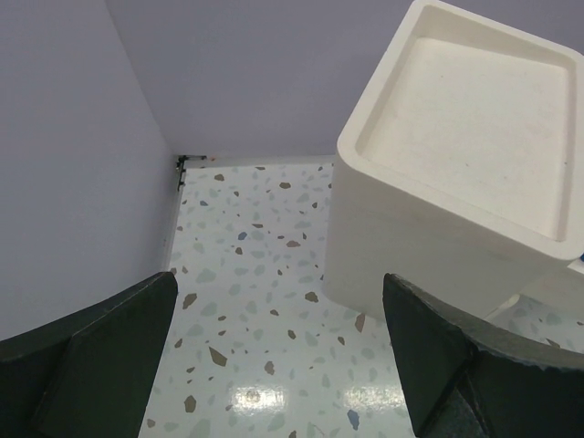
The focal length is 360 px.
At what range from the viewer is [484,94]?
0.356 m

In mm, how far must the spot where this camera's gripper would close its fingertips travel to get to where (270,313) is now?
355

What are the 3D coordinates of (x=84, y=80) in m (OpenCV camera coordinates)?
(-0.241, -0.160, 0.398)

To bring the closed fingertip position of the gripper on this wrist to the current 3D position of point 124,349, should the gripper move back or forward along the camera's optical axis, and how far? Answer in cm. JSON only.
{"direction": "back", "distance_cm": 4.5}

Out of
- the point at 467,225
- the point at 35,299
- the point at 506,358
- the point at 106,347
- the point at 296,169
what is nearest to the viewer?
the point at 506,358

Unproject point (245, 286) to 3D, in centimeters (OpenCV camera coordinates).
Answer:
(-7.6, 9.3, 50.9)

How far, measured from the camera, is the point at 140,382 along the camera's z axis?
0.114 m

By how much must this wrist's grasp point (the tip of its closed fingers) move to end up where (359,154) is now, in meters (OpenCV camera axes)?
(0.055, -0.075, 0.122)

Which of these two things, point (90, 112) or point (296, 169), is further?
point (296, 169)

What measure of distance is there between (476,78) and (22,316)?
0.492 metres

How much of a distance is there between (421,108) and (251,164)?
14.09 inches

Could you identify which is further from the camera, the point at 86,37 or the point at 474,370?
the point at 86,37

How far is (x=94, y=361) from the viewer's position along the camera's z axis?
8.7cm

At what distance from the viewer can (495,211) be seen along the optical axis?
281 mm

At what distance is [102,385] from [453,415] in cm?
8.8

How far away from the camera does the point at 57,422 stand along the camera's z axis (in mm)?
74

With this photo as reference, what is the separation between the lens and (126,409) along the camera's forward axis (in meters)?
0.104

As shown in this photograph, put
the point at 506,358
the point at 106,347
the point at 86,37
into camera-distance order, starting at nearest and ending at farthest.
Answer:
the point at 506,358, the point at 106,347, the point at 86,37

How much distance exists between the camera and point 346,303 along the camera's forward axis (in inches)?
18.85

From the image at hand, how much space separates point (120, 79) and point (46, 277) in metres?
0.285

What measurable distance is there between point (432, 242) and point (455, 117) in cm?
13.3

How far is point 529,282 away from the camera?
0.280m

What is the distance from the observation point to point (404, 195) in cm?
26.2

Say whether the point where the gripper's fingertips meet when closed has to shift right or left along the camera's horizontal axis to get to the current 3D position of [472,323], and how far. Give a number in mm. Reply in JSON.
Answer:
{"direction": "right", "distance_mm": 53}

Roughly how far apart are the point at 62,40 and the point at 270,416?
470 millimetres

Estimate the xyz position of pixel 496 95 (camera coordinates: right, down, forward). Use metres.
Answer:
(0.201, -0.128, 0.355)

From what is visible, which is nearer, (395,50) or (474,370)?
(474,370)
